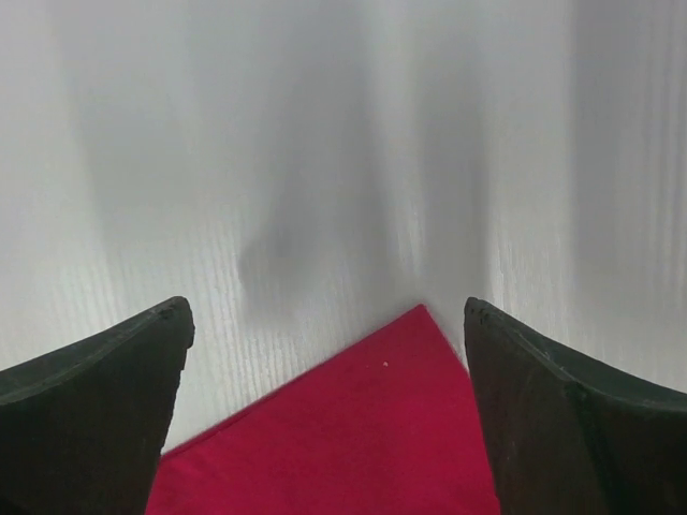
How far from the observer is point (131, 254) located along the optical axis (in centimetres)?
18.5

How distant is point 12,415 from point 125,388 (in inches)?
1.38

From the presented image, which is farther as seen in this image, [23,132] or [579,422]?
[23,132]

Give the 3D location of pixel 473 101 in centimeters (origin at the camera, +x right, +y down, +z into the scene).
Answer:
(4.7, -5.6, 16.5)

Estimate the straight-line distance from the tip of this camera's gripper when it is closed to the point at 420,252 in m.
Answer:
0.049

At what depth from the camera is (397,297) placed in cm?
18.0

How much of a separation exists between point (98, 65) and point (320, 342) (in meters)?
0.136

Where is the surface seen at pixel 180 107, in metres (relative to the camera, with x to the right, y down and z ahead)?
(-0.061, -0.057, 0.173)

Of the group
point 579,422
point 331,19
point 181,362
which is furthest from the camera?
point 331,19

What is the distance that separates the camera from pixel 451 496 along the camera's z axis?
19.5 centimetres

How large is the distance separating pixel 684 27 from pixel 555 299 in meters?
0.103

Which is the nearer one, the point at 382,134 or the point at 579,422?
the point at 579,422

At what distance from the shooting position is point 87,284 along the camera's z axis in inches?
7.44

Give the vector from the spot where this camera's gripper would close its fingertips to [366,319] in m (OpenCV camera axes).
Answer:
(0.016, 0.007, 0.034)

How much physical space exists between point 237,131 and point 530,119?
10.7 centimetres

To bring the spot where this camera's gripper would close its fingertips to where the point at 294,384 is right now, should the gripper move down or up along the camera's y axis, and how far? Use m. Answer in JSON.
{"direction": "down", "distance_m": 0.035}

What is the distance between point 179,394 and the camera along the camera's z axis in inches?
7.69

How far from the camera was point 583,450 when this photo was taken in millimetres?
73

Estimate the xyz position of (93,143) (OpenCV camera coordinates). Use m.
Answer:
(-0.097, -0.045, 0.177)

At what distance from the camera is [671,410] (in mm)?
57

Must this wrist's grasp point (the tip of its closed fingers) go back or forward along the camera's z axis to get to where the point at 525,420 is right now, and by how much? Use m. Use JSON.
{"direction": "back", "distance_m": 0.054}

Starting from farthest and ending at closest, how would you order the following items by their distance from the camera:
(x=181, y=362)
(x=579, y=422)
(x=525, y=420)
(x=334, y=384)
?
(x=334, y=384) → (x=181, y=362) → (x=525, y=420) → (x=579, y=422)

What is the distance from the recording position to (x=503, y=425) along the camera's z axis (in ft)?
0.356

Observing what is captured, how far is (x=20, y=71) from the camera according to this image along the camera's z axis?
0.572 feet

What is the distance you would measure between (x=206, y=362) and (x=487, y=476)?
12.7 cm

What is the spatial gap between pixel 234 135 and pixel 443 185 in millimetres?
81
